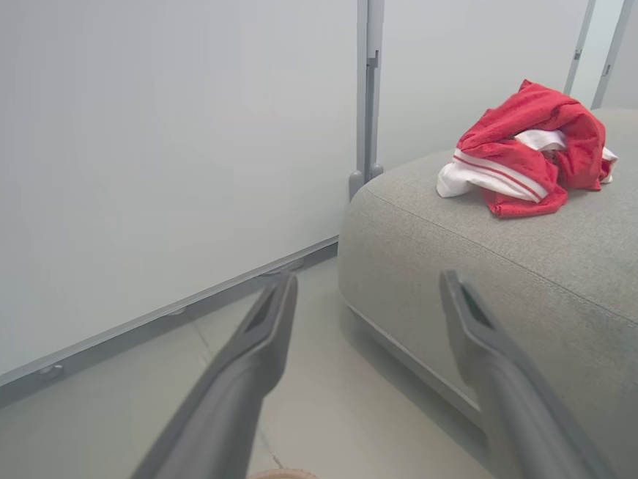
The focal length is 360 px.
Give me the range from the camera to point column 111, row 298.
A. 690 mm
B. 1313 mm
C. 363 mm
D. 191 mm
A.

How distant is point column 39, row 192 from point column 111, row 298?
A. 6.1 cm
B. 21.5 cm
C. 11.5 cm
B.

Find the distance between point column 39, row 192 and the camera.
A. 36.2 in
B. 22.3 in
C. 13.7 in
B.

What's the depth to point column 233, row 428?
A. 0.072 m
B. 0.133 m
A.

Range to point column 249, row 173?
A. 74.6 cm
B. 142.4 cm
A.

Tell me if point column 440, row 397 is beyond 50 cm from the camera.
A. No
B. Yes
B.

